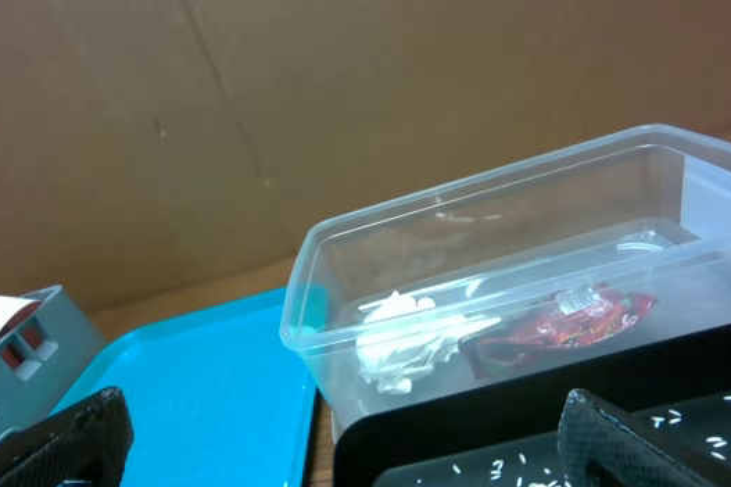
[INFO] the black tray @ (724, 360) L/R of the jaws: Right.
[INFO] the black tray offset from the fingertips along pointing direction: 13 cm.
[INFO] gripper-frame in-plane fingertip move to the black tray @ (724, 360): Right 22 cm / down 9 cm.
